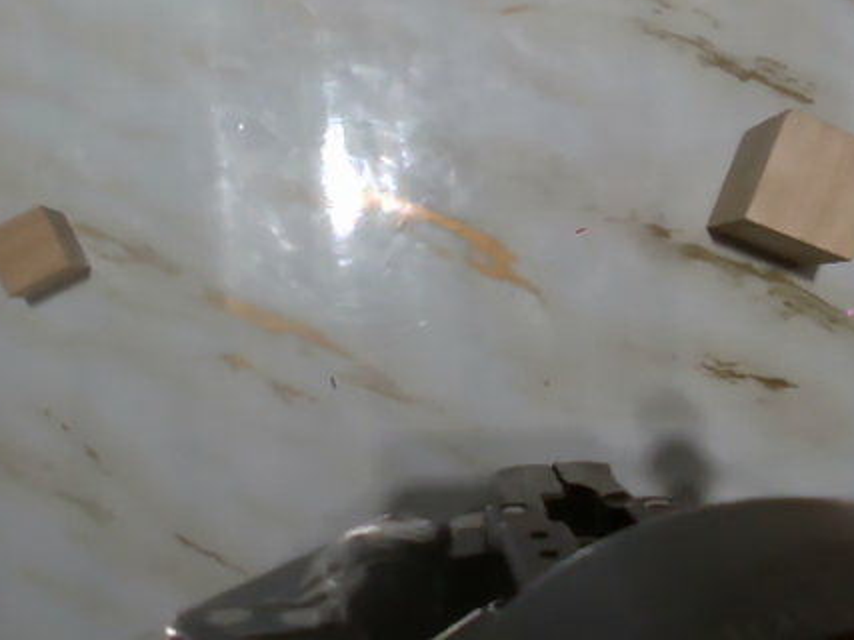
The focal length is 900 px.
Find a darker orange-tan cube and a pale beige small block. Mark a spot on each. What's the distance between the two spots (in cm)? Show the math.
Darker orange-tan cube: at (35, 253), depth ≈ 39.1 cm
Pale beige small block: at (801, 189), depth ≈ 38.1 cm
Offset in the image plane ≈ 32.6 cm
Depth offset = 39.1 - 38.1 = 1.0 cm
Straight-line distance = √(offset in the image plane² + depth offset²) = √(32.6² + 1.0²) = 32.6 cm
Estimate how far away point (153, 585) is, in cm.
41.4
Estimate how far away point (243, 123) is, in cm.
42.4
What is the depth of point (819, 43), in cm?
43.3
